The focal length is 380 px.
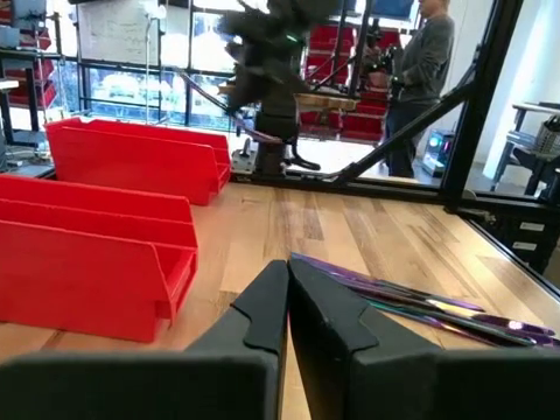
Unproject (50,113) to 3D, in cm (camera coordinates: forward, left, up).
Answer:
(349.9, 221.3, 92.9)

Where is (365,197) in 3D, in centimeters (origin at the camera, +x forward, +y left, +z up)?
(79.4, -17.6, 2.5)

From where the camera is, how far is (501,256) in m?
0.607

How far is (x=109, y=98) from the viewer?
353.4 cm

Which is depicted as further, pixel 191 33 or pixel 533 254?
pixel 191 33

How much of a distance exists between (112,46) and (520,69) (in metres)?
3.999

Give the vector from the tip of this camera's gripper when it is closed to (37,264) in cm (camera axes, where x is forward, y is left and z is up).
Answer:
(17.3, 19.3, -2.2)

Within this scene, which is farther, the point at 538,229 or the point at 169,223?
the point at 538,229

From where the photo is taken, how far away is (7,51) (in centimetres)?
318.0

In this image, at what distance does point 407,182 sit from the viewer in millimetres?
849

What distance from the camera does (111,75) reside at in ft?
11.371

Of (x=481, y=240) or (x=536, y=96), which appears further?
(x=536, y=96)

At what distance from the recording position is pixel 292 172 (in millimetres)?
815

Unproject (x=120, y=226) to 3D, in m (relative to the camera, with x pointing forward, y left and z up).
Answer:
(0.373, 0.162, -0.017)

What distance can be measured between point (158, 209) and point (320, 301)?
0.318 metres

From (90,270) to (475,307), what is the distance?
0.415 m

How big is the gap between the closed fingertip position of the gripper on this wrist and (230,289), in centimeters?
32.0

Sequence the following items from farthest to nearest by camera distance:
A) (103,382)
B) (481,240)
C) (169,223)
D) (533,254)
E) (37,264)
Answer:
(533,254) > (481,240) > (169,223) > (37,264) > (103,382)

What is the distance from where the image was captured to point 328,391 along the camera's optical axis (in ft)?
0.230

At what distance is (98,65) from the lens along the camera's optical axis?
342.6 centimetres

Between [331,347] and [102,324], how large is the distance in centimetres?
29.7

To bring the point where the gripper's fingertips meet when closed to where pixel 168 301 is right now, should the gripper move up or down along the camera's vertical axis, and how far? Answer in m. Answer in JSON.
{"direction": "down", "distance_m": 0.052}

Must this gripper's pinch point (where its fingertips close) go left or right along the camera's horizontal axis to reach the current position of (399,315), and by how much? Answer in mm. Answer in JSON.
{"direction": "right", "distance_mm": 127}

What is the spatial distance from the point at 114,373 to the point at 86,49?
406.5cm

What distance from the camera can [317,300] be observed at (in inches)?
3.07

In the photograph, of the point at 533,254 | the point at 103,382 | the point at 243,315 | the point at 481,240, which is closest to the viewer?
the point at 103,382

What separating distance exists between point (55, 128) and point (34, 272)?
1.343 feet
